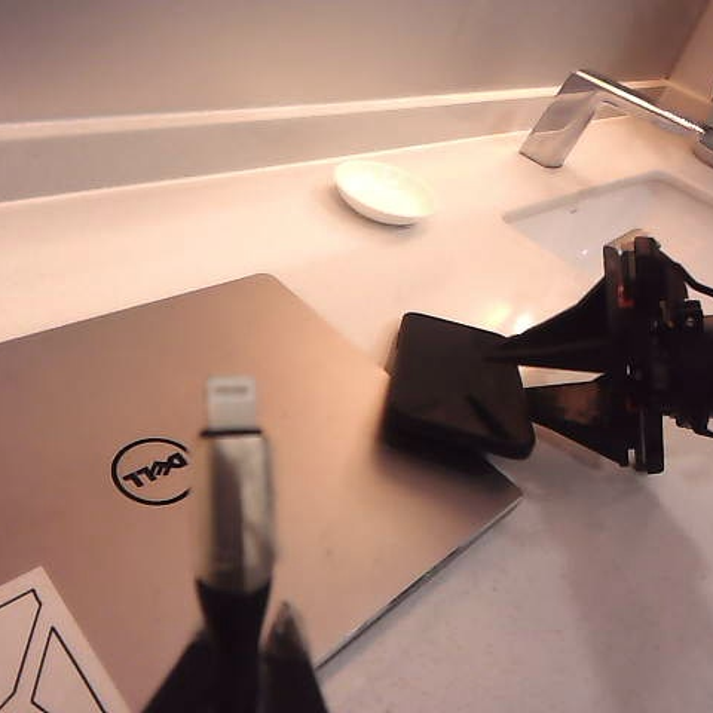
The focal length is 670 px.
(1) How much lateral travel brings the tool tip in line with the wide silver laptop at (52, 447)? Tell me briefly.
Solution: It comes to 11.4cm to the left.
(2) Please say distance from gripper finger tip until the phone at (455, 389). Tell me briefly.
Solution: That's about 32.0cm.
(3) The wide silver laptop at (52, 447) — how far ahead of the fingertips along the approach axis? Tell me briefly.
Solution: About 18.8cm along the axis.
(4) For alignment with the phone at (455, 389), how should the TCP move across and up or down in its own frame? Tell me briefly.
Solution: Move 9.0cm to the right and 13.1cm down.
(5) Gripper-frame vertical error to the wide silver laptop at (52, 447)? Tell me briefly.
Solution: You'd move 10.9cm down.
